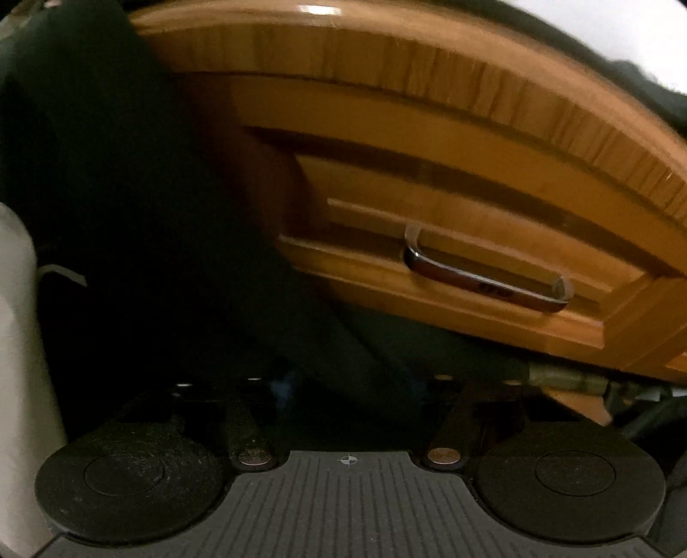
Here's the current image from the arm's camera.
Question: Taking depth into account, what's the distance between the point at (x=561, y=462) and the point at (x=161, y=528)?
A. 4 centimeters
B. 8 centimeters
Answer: B. 8 centimeters

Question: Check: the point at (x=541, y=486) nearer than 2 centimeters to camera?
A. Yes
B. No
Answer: B. No

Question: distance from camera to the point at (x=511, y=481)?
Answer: 5 centimeters

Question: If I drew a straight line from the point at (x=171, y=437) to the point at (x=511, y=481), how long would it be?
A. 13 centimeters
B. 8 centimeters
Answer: B. 8 centimeters

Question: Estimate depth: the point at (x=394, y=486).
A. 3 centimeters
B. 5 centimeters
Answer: B. 5 centimeters

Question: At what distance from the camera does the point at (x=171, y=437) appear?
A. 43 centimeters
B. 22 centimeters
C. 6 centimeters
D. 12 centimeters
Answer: C. 6 centimeters

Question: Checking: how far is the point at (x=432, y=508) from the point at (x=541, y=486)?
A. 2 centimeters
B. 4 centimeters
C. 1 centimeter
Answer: A. 2 centimeters

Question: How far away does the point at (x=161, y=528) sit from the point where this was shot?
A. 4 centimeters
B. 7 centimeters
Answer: A. 4 centimeters

